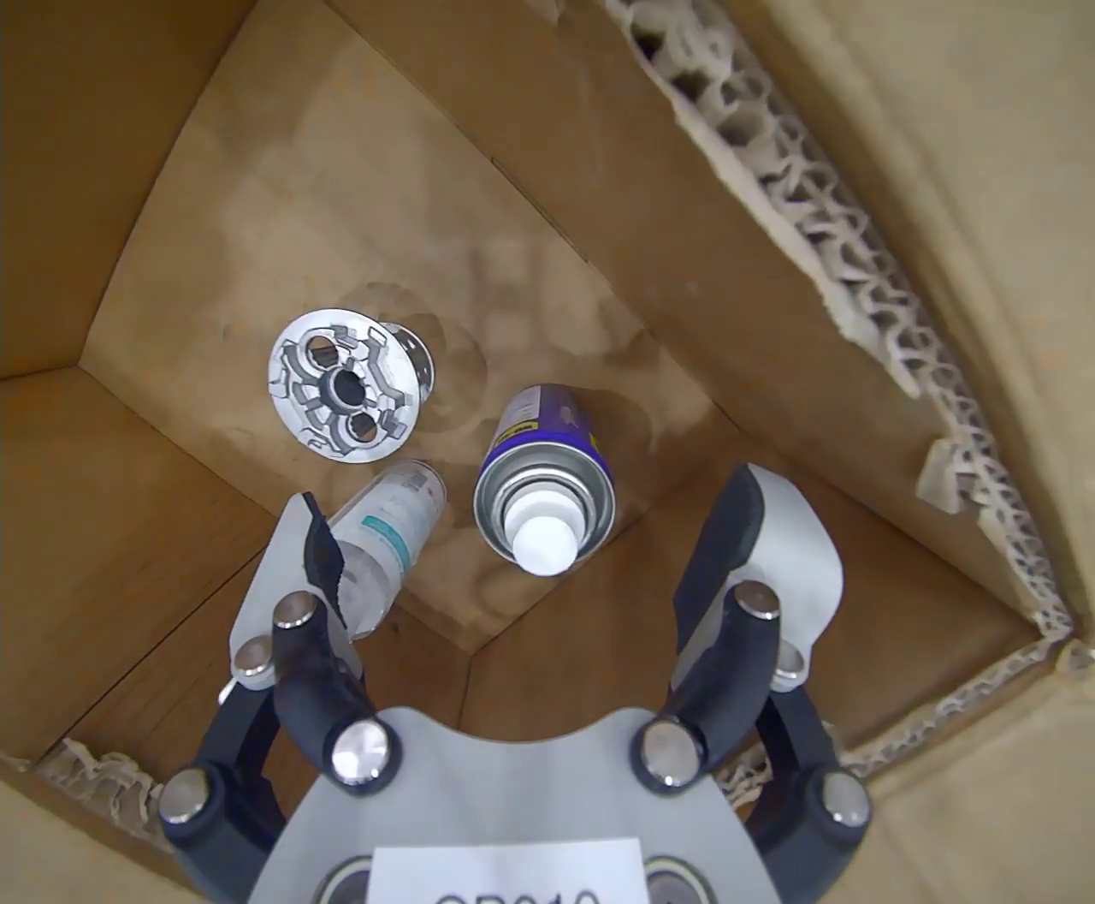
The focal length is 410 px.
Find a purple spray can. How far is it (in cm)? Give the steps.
Position in the image: (547, 468)
Edges: (474, 514), (601, 454)
Size in the image = √((601 − 474)² + (514 − 454)²) = 140 px
True size ≈ 4.1 cm
Distance = focal length × true size / size in the image = 410 × 4.1 / 140 = 12.0 cm
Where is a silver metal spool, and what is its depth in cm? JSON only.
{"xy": [346, 387], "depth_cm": 16.3}
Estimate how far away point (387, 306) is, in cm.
19.5
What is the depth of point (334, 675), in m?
0.070
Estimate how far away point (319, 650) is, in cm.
7.4
